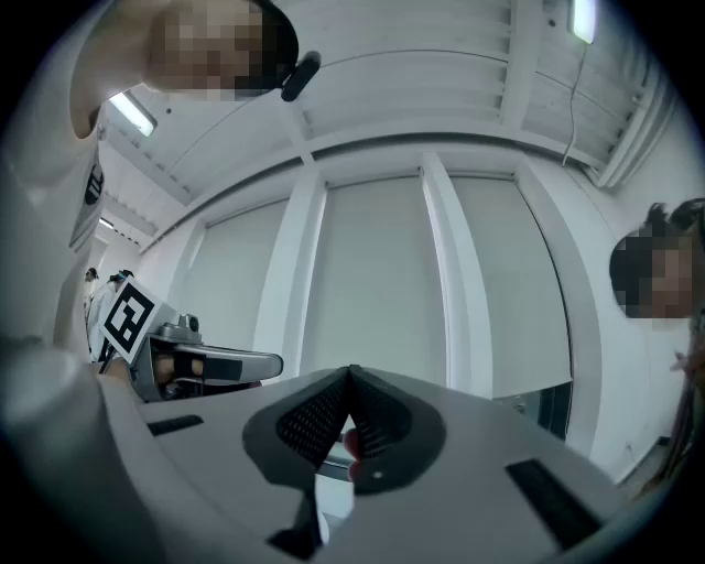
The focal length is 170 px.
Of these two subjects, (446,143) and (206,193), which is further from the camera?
(206,193)

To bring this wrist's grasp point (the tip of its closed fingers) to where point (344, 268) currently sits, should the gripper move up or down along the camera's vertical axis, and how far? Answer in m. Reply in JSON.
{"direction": "up", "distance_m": 0.145}

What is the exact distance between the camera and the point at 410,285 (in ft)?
2.703

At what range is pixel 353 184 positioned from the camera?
1197mm

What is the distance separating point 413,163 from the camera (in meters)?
1.039

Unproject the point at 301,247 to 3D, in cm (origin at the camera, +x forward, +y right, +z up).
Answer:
(90.0, -28.1, 20.8)

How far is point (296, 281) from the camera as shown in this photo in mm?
853

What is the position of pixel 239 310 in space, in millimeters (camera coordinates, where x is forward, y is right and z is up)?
(1008, -766, -178)

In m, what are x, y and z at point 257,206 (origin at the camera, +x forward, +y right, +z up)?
(1.398, -0.911, 0.755)

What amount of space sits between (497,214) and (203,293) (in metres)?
2.366

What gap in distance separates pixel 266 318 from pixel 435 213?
3.678ft

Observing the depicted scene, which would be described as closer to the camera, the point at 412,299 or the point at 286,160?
the point at 412,299

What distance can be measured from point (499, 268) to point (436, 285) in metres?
0.397

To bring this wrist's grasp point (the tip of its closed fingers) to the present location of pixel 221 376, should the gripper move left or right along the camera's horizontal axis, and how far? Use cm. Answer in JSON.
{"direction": "left", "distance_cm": 10.6}

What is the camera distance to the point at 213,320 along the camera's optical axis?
3.429ft

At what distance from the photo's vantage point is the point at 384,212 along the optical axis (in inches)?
40.42

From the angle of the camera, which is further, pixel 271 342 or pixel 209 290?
pixel 209 290

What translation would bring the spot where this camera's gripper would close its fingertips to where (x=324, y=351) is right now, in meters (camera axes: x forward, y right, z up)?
(0.700, -0.130, -0.294)

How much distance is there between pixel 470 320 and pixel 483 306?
0.075 metres

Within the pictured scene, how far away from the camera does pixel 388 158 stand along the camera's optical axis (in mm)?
1026

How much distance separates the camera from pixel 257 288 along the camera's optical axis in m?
1.034

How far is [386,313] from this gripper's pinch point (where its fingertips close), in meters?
0.727

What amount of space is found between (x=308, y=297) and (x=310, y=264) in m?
0.205

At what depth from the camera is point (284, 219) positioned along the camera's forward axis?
1.002 m

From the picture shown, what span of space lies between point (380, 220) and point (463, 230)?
50.4cm
